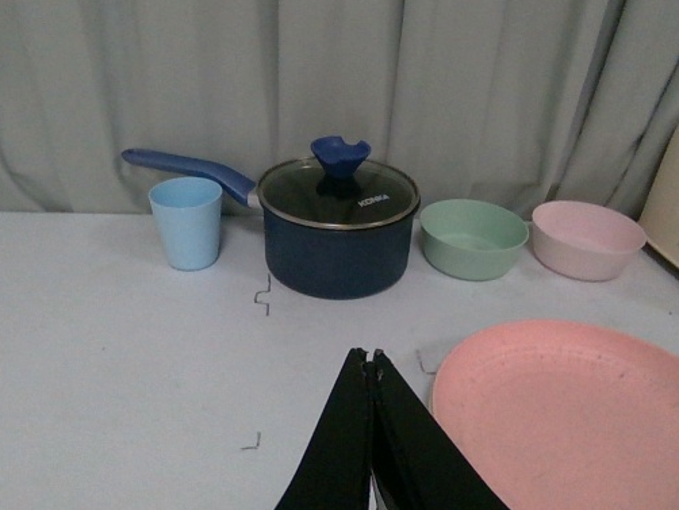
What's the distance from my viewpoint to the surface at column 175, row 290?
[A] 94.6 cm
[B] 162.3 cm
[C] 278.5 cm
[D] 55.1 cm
D

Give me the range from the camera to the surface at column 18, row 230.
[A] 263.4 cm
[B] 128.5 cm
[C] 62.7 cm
C

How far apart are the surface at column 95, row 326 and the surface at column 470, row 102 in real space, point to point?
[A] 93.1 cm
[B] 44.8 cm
B

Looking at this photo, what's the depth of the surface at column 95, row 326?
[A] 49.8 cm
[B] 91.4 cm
A

